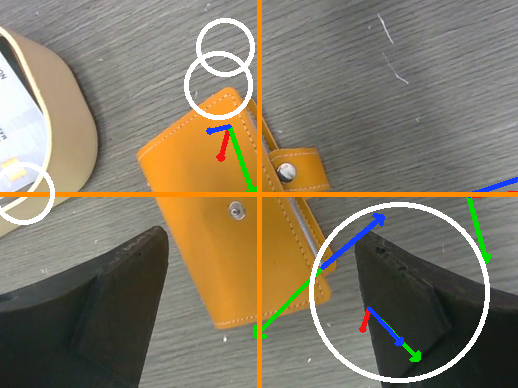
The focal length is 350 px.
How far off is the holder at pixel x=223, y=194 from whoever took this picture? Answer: 16 cm
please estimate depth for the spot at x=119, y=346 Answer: 10 cm
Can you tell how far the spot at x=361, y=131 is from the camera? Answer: 18 cm
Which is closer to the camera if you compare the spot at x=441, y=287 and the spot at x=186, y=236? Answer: the spot at x=441, y=287
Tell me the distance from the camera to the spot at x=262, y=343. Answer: 20 cm
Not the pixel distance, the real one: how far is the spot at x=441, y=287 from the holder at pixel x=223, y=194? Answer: 10 cm
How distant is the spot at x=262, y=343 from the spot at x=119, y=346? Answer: 11 cm
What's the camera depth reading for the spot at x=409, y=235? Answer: 18 cm
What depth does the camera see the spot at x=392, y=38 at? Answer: 17 cm
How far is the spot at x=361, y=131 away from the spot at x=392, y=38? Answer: 5 cm
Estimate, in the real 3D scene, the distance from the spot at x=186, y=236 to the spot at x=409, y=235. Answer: 11 cm
